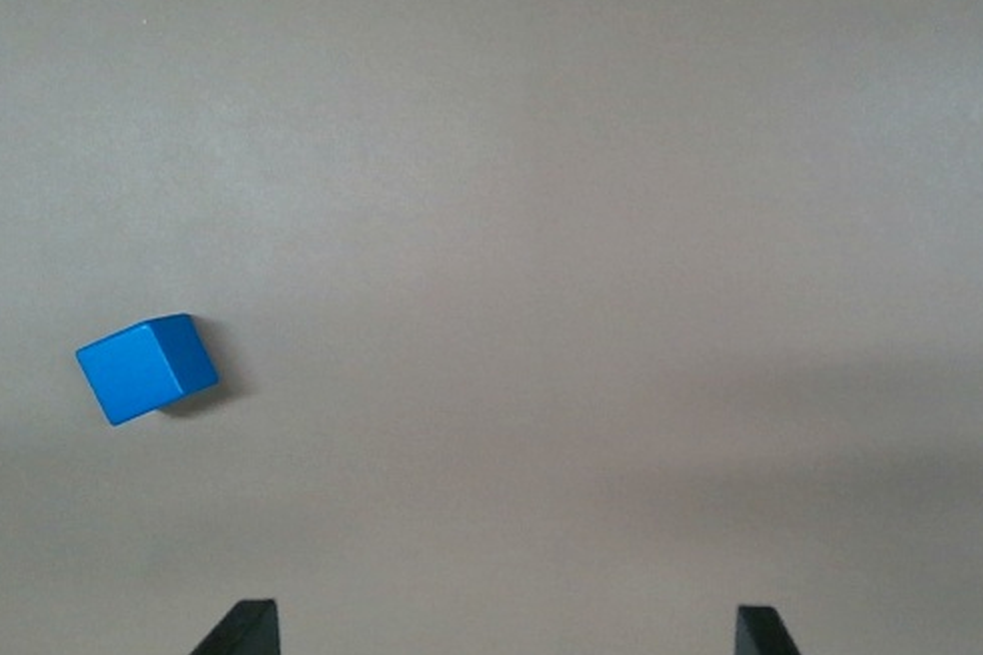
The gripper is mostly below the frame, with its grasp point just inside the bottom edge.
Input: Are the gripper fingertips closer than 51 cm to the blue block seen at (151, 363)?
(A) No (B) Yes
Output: B
